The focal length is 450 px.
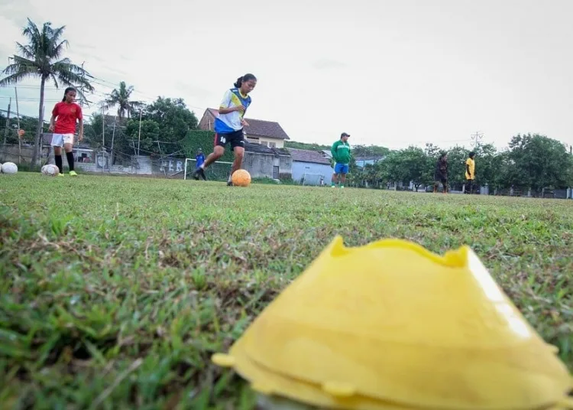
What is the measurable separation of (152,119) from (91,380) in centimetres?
4620

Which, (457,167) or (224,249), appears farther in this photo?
(457,167)

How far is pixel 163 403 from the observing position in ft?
3.03

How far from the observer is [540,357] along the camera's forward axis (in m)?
0.91

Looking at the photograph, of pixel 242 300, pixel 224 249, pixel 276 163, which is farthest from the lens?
pixel 276 163

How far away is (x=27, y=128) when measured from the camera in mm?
45844

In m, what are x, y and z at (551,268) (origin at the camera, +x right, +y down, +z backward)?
(1.28, 0.31, -2.14)

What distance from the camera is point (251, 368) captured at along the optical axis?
0.95 meters

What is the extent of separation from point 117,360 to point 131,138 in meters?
43.7

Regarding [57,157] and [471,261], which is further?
[57,157]

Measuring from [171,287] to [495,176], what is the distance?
46.8 metres

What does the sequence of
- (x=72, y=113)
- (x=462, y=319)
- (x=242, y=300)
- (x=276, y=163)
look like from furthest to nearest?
(x=276, y=163) → (x=72, y=113) → (x=242, y=300) → (x=462, y=319)

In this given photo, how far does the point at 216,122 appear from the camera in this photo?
9.67m

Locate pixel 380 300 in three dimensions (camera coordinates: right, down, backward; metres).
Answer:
(0.19, 0.20, -0.92)

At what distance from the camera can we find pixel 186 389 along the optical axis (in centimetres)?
99

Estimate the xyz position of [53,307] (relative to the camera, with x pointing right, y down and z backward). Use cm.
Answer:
(-70, 31, -134)

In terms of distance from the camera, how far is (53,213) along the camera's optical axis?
3084mm

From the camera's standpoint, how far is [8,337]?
1.11 m

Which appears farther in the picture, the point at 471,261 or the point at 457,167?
the point at 457,167

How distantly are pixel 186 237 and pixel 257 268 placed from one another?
0.72 metres

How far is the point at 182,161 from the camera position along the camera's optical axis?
123ft

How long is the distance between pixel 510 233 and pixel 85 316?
116 inches

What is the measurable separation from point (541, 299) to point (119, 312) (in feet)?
4.73
